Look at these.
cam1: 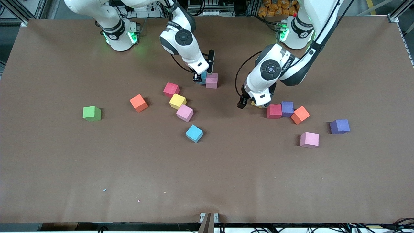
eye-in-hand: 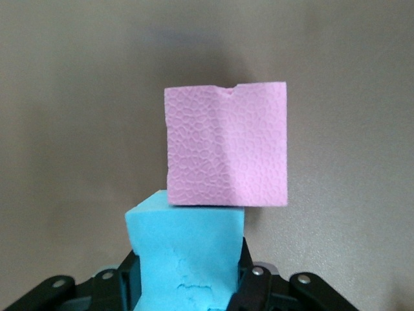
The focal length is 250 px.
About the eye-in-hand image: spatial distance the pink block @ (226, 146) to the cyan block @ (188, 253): 6 centimeters
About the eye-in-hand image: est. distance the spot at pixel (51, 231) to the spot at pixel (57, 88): 11 centimeters
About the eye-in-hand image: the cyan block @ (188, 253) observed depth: 13 centimeters
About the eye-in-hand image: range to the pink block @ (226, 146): 12 centimeters
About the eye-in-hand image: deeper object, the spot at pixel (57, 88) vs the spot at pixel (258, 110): The spot at pixel (57, 88)
